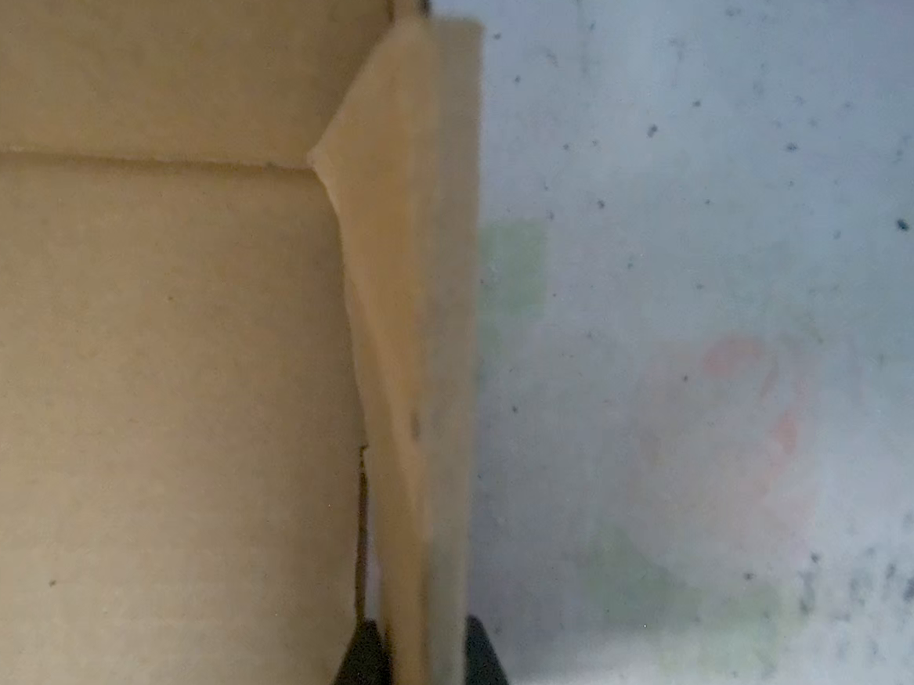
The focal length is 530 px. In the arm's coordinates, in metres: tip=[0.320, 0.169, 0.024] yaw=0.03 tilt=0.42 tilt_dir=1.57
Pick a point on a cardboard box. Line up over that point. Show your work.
Cardboard box: pixel (65, 112)
Where the gripper would land: (408, 648)
Error right in the image ≈ -0.058 m
Error up in the image ≈ 0.087 m
Image right, in the arm's axes = (cos(yaw), sin(yaw)) = (cos(0.03), sin(0.03)) = (1.000, 0.030)
Image up, in the arm's axes = (-sin(yaw), cos(yaw)) = (-0.030, 1.000)
Move = error right × image right + error up × image up = -0.058 × (1.000, 0.030) + 0.087 × (-0.030, 1.000) = (-0.061, 0.085) m
Target = tip + move = (0.320, 0.169) + (-0.061, 0.085) = (0.259, 0.254) m
Length of the move = √((-0.061)² + 0.085²) = 0.105 m
Lined up to begin with (within 0.02 m)? 0.105 ≥ 0.02, so no
